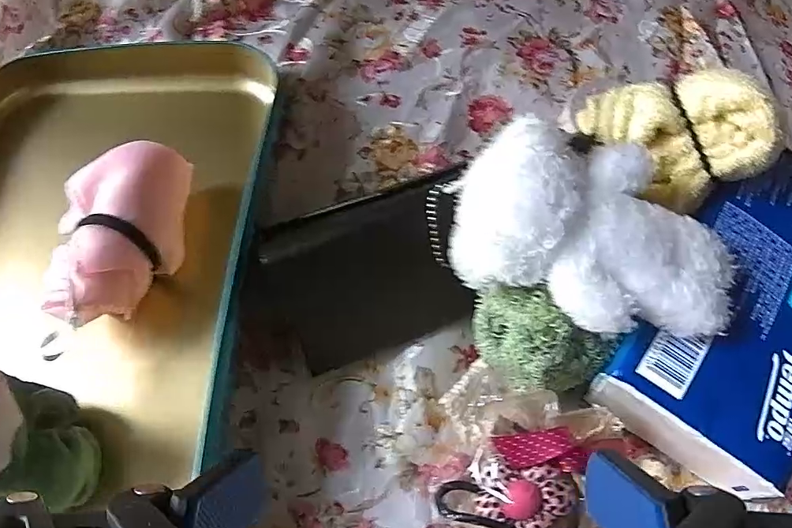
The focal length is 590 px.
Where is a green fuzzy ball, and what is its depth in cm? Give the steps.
Position in the image: (522, 335)
Edges: (478, 299), (586, 382)
Span in the image = √((586 - 478)² + (382 - 299)²) = 136 px
Actual span ≈ 5.6 cm
Depth = focal length × actual span / span in the image = 590 × 5.6 / 136 = 24.3 cm
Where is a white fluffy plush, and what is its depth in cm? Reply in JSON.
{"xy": [557, 217], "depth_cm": 19.9}
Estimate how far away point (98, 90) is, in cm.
29.4
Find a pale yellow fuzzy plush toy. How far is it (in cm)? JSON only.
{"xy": [706, 128], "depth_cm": 22.0}
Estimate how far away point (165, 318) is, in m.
0.25
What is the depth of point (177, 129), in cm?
29.0
